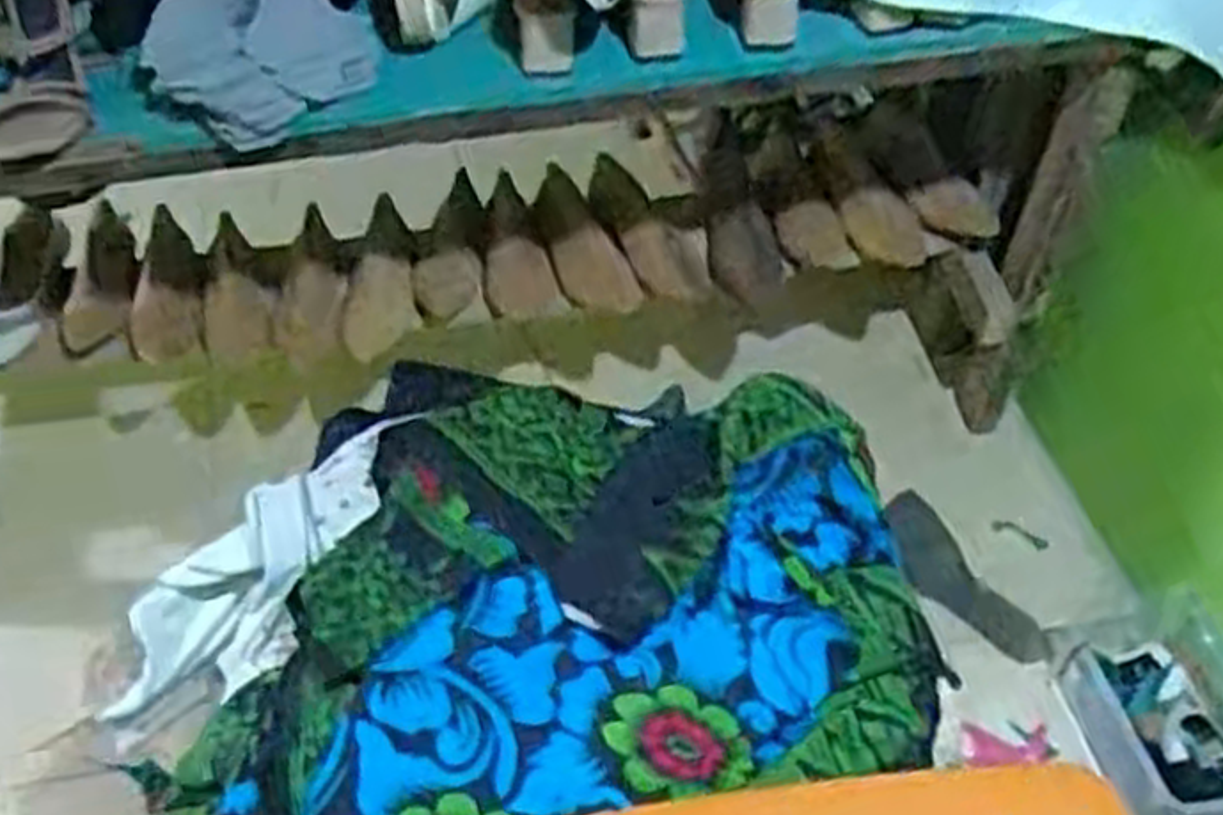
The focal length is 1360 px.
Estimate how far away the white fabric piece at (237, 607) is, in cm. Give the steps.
Edges: (92, 718), (422, 413)
Actual size ≈ 32.4 cm
Apparent size = √((422 − 92)² + (718 − 413)²) = 449 px
Distance from the camera = focal length × actual size ÷ apparent size = 1360 × 32.4 ÷ 449 = 98.1 cm
